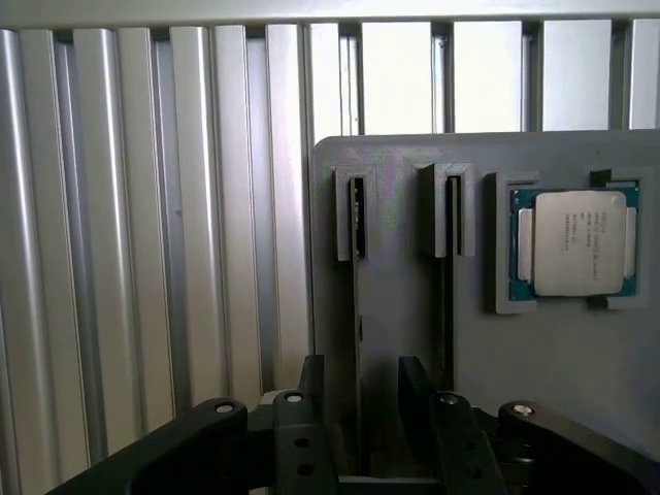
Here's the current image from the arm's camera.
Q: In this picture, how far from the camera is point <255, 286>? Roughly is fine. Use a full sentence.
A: Along the camera's viewing axis, point <255, 286> is 18cm out.
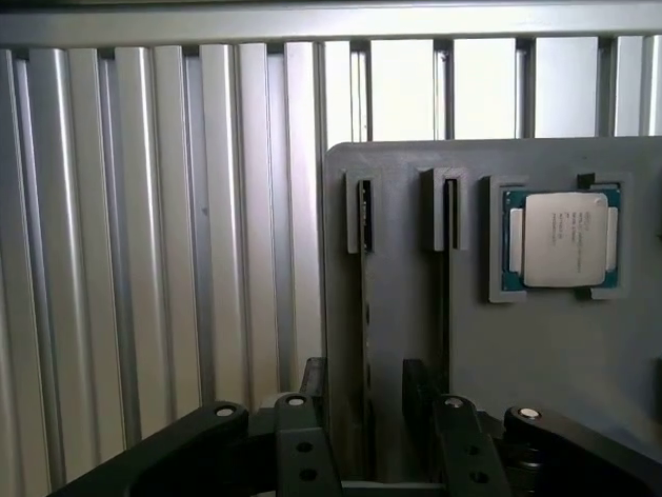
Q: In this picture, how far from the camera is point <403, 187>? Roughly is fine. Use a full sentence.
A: Along the camera's viewing axis, point <403, 187> is 19cm out.
